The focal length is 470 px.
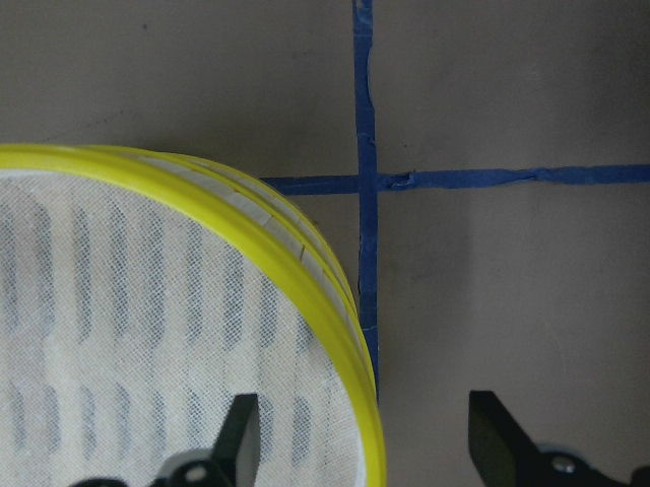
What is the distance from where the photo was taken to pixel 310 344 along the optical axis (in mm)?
180

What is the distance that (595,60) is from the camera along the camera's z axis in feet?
0.802

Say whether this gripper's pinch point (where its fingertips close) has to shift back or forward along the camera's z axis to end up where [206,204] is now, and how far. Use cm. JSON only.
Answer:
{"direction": "back", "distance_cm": 2.0}

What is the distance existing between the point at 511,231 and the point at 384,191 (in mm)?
74

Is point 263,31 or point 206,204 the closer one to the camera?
point 206,204

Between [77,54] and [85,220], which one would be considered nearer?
[85,220]

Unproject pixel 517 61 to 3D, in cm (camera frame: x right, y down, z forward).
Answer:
(9.9, -9.4, 24.4)

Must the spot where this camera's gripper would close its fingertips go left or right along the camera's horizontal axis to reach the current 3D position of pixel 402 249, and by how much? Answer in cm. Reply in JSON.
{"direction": "right", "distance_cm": 3.0}

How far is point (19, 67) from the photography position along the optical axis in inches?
9.51

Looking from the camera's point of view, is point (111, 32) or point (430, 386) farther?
point (430, 386)

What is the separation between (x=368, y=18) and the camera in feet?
0.786

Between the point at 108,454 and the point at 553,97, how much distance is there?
0.883ft

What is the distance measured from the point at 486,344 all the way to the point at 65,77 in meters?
0.270

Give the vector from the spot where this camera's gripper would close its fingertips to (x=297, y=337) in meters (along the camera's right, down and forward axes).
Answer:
(-0.023, -0.022, 0.021)

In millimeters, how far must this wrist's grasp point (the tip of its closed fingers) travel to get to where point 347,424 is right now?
20

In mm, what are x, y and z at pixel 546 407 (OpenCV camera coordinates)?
(131, 97, 280)

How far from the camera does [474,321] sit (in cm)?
27.0

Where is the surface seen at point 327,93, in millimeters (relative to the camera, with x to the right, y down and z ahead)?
(0, -78, 246)

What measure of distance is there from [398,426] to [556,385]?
0.096 meters

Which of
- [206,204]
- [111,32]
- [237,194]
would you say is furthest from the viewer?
[111,32]

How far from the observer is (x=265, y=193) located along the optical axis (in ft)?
0.738

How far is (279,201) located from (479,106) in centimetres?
11.6

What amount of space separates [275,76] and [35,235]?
5.35 inches

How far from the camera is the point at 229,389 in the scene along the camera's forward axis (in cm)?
18.5

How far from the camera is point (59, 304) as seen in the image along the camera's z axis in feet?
0.589

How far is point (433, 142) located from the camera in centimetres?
25.1

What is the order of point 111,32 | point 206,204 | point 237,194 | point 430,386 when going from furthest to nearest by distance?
1. point 430,386
2. point 111,32
3. point 237,194
4. point 206,204
